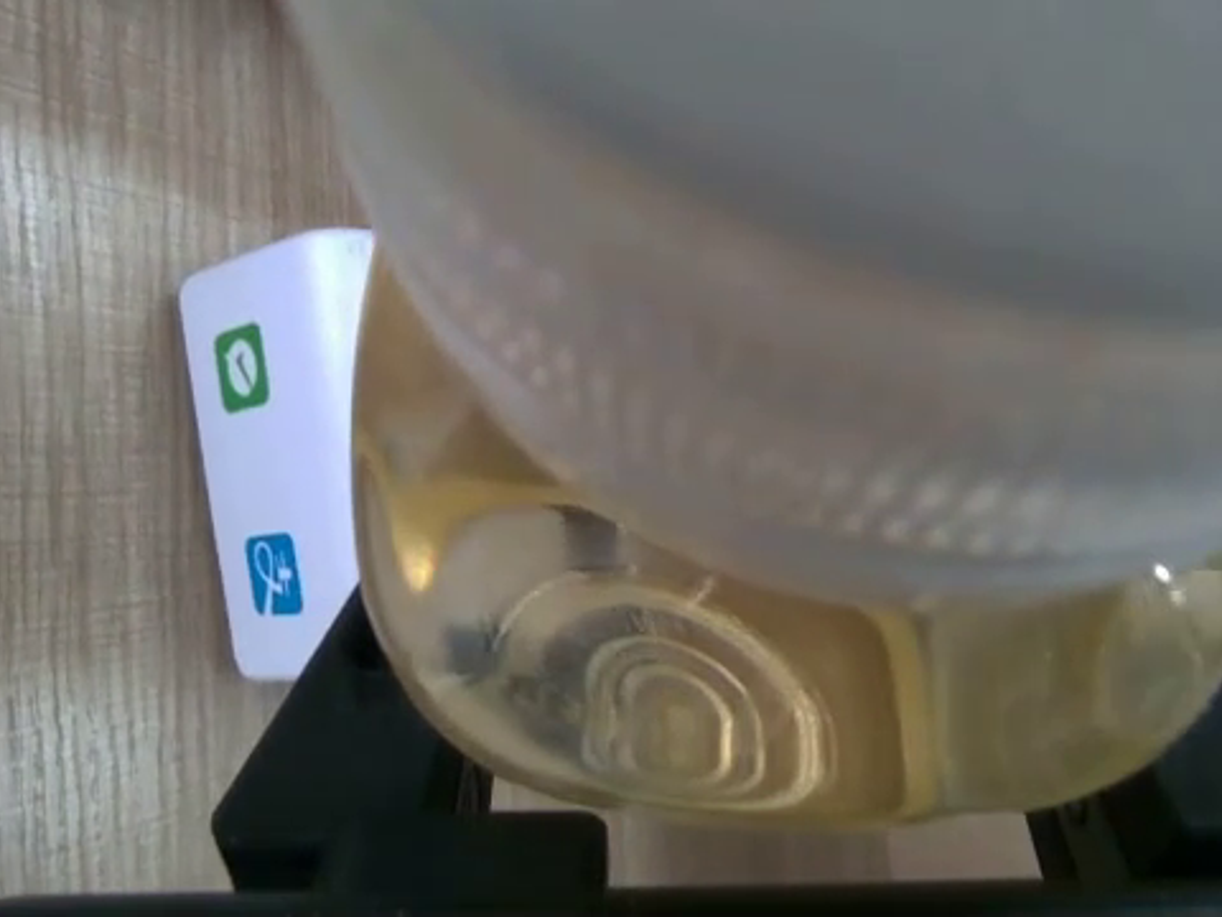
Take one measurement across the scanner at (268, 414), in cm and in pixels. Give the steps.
Real span ~ 9.4 cm
Opposite edges: (258, 678), (276, 243)
Span in the image = sqrt((276 - 258)**2 + (678 - 243)**2) = 435 px
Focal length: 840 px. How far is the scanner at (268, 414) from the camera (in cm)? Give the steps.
Distance from the camera = focal length * real span / span in the image = 840 * 9.4 / 435 = 18.2 cm
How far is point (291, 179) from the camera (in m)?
0.22
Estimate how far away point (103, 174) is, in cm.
18.4
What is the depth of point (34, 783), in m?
0.16
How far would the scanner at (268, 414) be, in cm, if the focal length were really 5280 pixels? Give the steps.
Distance from the camera = focal length * real span / span in the image = 5280 * 9.4 / 435 = 114.1 cm
